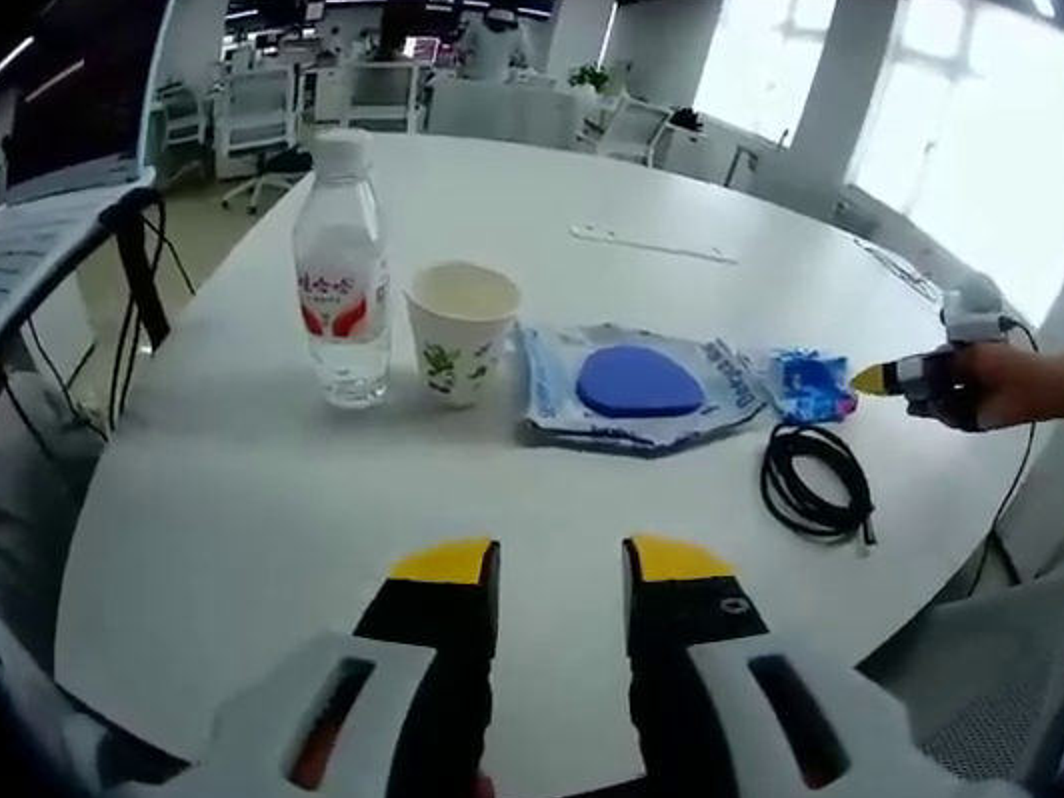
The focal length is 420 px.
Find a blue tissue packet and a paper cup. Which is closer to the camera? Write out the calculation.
Blue tissue packet: at (557, 351), depth: about 34.2 cm
Paper cup: at (455, 335), depth: about 24.3 cm
Compare the depths: 24.3 < 34.2
Closer: paper cup
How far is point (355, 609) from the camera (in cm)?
16.6
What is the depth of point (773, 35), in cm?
280.4
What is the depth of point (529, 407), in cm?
27.9
